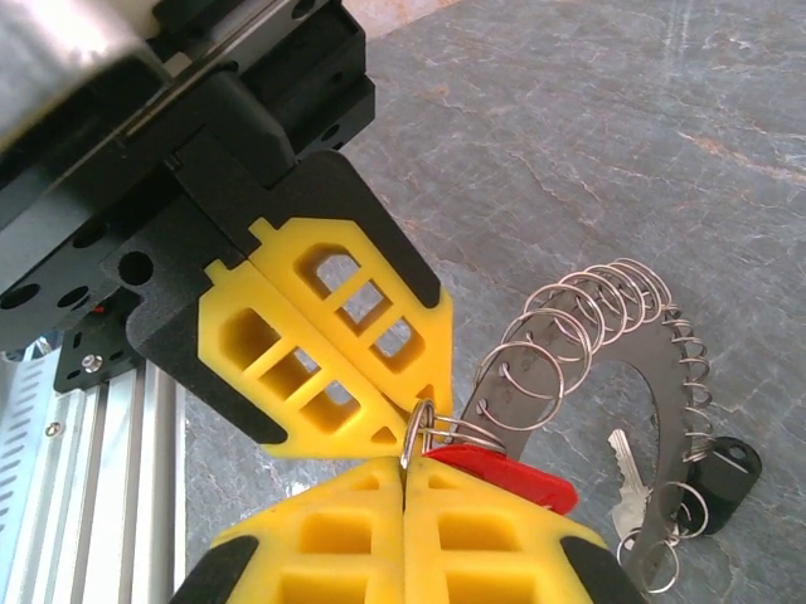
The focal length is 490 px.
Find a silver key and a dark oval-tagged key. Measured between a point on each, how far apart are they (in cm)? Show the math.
Silver key: at (627, 515), depth: about 20.8 cm
Dark oval-tagged key: at (723, 477), depth: about 20.0 cm
Gap in the image plane: about 4.0 cm
Depth gap = 20.8 - 20.0 = 0.8 cm
Straight-line distance = sqrt(gap in the image plane^2 + depth gap^2) = sqrt(4.0^2 + 0.8^2) = 4.1 cm
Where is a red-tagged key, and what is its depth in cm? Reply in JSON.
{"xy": [524, 481], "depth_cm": 11.7}
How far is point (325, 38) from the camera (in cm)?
11.3
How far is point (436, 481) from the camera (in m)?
0.08
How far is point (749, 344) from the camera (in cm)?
24.3
